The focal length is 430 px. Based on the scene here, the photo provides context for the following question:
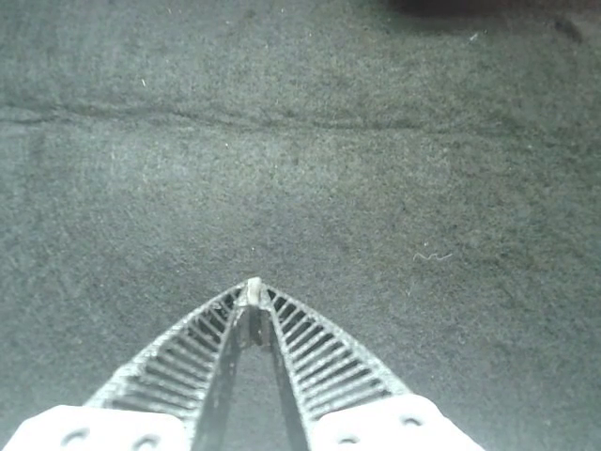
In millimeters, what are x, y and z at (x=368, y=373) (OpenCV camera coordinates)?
(16, 33, 90)

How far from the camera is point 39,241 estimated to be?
0.162 meters

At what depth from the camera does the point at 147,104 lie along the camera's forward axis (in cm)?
18.2

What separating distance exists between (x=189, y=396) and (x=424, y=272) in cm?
11.1

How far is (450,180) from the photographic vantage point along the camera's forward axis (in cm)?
18.1

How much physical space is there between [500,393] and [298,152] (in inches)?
4.68

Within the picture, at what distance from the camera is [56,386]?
0.146 m

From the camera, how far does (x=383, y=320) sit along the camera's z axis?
160 millimetres

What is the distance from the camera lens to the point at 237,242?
0.544 ft

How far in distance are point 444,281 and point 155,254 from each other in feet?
0.367

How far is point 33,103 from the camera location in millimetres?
179

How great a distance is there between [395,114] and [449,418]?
123 millimetres

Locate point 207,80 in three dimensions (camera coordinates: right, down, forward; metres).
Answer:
(-0.038, -0.061, 0.188)

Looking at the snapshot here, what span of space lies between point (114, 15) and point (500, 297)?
0.206 m

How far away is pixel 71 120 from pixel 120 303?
8.0cm

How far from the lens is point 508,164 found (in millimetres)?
184

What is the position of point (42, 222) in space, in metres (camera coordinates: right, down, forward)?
(-0.095, 0.001, 0.164)

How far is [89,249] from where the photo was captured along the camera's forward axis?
162 millimetres
